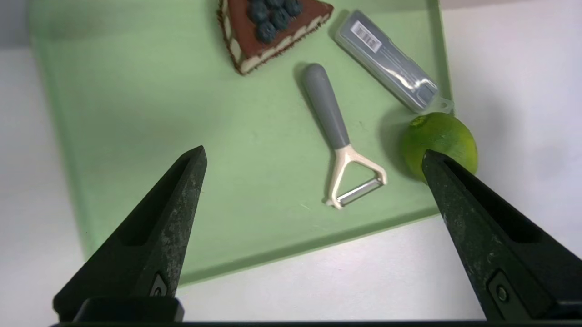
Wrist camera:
From the camera's point of view, is the surface at x=512, y=247 or the surface at x=448, y=278 farther away? Reply in plain English. Depth comparison of the surface at x=448, y=278 and the surface at x=512, y=247: the farther is the surface at x=448, y=278.
Straight-line distance, the surface at x=339, y=261 to the green tray seen at x=135, y=91? Reply in plain English. The vector from the surface at x=339, y=261 to the green tray seen at x=135, y=91 has a length of 257mm.
What is the direct line distance between the surface at x=448, y=278 and the surface at x=227, y=212? Reply in plain English. The Euclidean distance from the surface at x=448, y=278 to the surface at x=227, y=212 measures 269mm.
Camera distance of the green tray seen at x=135, y=91? Reply in plain English. The distance between the lens and the green tray seen at x=135, y=91 is 255mm.
The surface at x=339, y=261 — depth? Reply in plain English. From the viewpoint of this photo, the surface at x=339, y=261 is 309mm away.
Is the surface at x=330, y=283 more distant from the camera than 500mm? Reply YES or NO. NO.
Need depth of the surface at x=260, y=83 from the camera. Reply in plain English. The distance from the camera to the surface at x=260, y=83 is 281mm.
Judging from the image, how far is the surface at x=192, y=136 from the surface at x=330, y=283? Reply in plain English. Straight-line distance, the surface at x=192, y=136 to the surface at x=330, y=283: 204mm.
